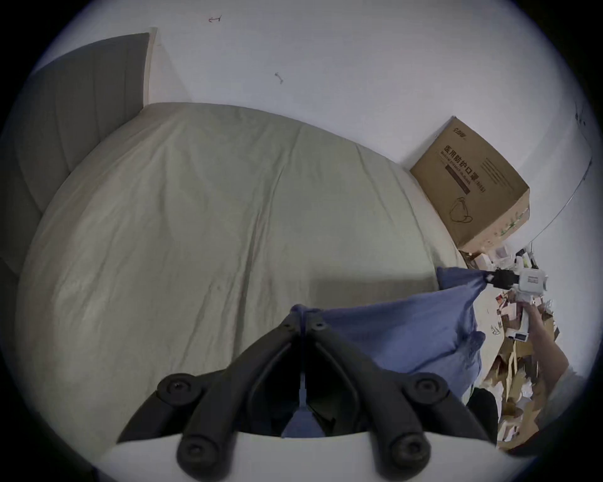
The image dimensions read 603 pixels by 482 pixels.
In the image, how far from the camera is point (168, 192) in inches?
10.22

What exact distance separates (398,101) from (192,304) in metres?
1.068

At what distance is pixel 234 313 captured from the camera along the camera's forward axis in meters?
0.206

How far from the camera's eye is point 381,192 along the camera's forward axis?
55.5 cm

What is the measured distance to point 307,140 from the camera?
57.1 centimetres

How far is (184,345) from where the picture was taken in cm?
15.9

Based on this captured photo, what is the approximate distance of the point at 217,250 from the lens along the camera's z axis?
24.4 centimetres

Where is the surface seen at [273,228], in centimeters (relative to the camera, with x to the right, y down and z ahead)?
(-4.9, -2.3, 30.4)

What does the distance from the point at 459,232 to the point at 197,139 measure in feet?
3.654

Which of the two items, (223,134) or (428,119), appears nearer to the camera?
(223,134)

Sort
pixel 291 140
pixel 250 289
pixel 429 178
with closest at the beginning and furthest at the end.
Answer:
pixel 250 289 < pixel 291 140 < pixel 429 178

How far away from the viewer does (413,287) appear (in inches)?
14.18

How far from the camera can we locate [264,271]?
254mm

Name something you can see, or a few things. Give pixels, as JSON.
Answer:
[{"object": "grey padded headboard", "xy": [74, 120]}]

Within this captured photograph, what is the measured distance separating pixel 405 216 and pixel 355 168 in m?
0.241

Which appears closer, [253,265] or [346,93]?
[253,265]

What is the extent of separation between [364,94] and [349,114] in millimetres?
127

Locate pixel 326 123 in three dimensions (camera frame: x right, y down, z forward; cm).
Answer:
(11.8, -56.4, 72.6)
